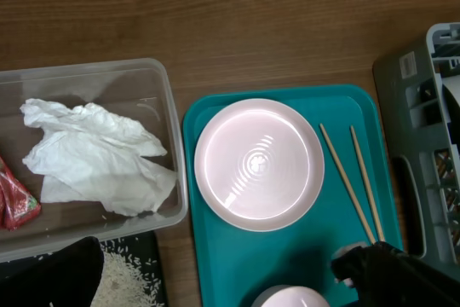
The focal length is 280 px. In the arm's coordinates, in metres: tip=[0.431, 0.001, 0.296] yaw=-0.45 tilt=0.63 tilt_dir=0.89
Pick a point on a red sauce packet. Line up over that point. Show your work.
Red sauce packet: pixel (18, 205)
Going straight down, the gripper lands at: (199, 210)
Gap right in the picture ~ -0.219 m
Gap up in the picture ~ 0.005 m
Picture right, in the arm's axes = (cos(yaw), sin(yaw)) = (cos(-0.45), sin(-0.45)) = (0.900, -0.435)
Picture up, in the arm's axes = (-sin(yaw), cos(yaw)) = (0.435, 0.900)
Move = gap right * picture right + gap up * picture up = -0.219 * (0.900, -0.435) + 0.005 * (0.435, 0.900) = (-0.195, 0.100) m
Goal = tip + move = (0.431, 0.001) + (-0.195, 0.100) = (0.236, 0.101) m
Length of the move = sqrt((-0.195)**2 + 0.100**2) = 0.219 m
Already lined up (within 0.02 m)? 0.219 >= 0.02, so no
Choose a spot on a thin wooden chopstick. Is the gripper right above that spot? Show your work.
Thin wooden chopstick: pixel (326, 137)
Going straight down, the gripper lands at: (199, 210)
Gap right in the picture ~ 0.194 m
Gap up in the picture ~ 0.111 m
Picture right, in the arm's axes = (cos(yaw), sin(yaw)) = (cos(-0.45), sin(-0.45)) = (0.900, -0.435)
Picture up, in the arm's axes = (-sin(yaw), cos(yaw)) = (0.435, 0.900)
Move = gap right * picture right + gap up * picture up = 0.194 * (0.900, -0.435) + 0.111 * (0.435, 0.900) = (0.223, 0.016) m
Goal = tip + move = (0.431, 0.001) + (0.223, 0.016) = (0.654, 0.017) m
Length of the move = sqrt(0.223**2 + 0.016**2) = 0.224 m
Lined up (within 0.02 m)? 0.224 >= 0.02, so no
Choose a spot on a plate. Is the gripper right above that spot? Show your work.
Plate: pixel (258, 161)
Going straight down, the gripper lands at: (199, 210)
Gap right in the picture ~ 0.084 m
Gap up in the picture ~ 0.070 m
Picture right, in the arm's axes = (cos(yaw), sin(yaw)) = (cos(-0.45), sin(-0.45)) = (0.900, -0.435)
Picture up, in the arm's axes = (-sin(yaw), cos(yaw)) = (0.435, 0.900)
Move = gap right * picture right + gap up * picture up = 0.084 * (0.900, -0.435) + 0.070 * (0.435, 0.900) = (0.106, 0.026) m
Goal = tip + move = (0.431, 0.001) + (0.106, 0.026) = (0.537, 0.027) m
Length of the move = sqrt(0.106**2 + 0.026**2) = 0.109 m
Lined up (within 0.02 m)? 0.109 >= 0.02, so no
